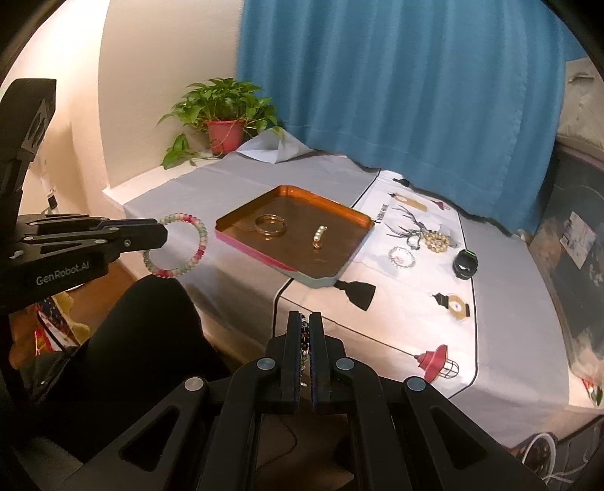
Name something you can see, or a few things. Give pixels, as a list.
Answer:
- dark thin bead bracelet (303, 334)

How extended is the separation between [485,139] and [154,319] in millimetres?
921

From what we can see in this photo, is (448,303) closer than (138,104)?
Yes

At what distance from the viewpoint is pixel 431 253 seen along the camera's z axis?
451mm

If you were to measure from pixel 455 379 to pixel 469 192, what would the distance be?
2.017ft

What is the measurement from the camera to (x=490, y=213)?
1.949 feet

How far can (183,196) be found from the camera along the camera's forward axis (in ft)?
1.719

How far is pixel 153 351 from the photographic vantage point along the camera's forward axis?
25.4cm

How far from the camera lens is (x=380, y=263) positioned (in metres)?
0.405

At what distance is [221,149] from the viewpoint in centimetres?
74.5

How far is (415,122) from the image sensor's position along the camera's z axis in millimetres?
643

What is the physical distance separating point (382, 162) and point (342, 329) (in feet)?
2.266

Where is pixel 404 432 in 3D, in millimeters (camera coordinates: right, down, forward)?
(32, 57, 53)

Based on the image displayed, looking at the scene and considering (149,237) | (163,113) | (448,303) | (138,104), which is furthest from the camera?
(163,113)

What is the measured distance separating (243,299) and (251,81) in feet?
3.051

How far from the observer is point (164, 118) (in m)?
0.596

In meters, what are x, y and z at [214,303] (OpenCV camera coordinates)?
(-0.171, 0.093, 0.420)

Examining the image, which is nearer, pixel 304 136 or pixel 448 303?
pixel 448 303
